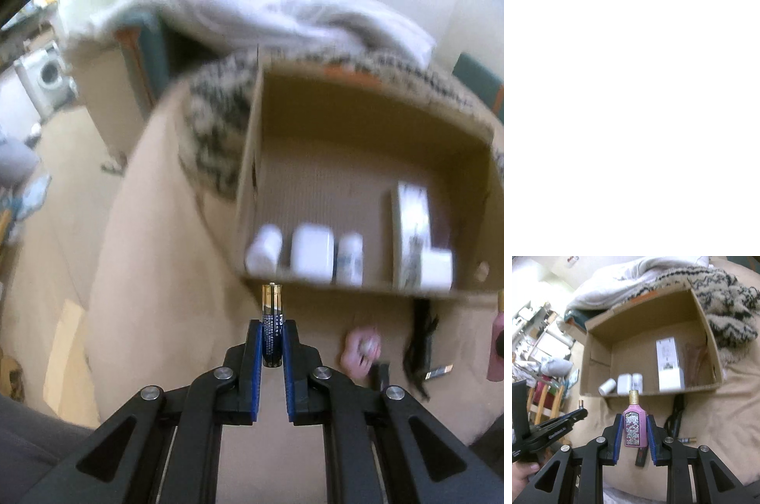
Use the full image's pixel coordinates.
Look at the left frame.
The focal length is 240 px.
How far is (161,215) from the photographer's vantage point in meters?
0.268

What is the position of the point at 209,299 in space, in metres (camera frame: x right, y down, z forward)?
(-0.041, 0.045, 0.223)

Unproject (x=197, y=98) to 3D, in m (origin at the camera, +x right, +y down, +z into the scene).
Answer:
(-0.078, -0.207, 0.271)

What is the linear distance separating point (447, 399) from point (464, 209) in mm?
245

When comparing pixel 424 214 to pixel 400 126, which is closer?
pixel 400 126

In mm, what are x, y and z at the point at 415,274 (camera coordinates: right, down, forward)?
(165, 21, 201)

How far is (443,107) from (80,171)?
146.7 cm

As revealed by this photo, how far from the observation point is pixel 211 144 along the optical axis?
10.04 inches

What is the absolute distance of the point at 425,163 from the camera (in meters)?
0.250

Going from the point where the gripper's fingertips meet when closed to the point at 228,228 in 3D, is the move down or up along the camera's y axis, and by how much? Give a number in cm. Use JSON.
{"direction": "up", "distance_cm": 6.7}

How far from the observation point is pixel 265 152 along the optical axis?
26.9 cm

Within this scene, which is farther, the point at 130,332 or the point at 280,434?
the point at 130,332

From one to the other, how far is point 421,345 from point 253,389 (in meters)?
0.220

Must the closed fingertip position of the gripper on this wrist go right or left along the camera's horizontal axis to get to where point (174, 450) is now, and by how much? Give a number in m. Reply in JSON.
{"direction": "left", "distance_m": 0.032}

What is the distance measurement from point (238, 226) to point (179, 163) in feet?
0.687

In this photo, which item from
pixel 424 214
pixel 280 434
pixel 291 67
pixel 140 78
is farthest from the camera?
pixel 140 78

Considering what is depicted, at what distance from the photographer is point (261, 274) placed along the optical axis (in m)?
0.151

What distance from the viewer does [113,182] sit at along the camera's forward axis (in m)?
0.941

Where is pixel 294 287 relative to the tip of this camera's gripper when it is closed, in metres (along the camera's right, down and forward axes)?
(0.031, -0.007, 0.099)

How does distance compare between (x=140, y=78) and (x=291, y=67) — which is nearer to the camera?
(x=291, y=67)

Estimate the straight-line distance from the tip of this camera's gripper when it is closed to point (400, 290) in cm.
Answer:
9.8

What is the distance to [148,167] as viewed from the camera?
0.310 metres

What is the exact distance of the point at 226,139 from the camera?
24.8 cm

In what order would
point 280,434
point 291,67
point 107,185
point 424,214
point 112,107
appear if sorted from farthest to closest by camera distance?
point 107,185 → point 112,107 → point 291,67 → point 424,214 → point 280,434

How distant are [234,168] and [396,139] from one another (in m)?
0.201

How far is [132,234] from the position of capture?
260mm

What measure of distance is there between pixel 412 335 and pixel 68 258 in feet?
3.624
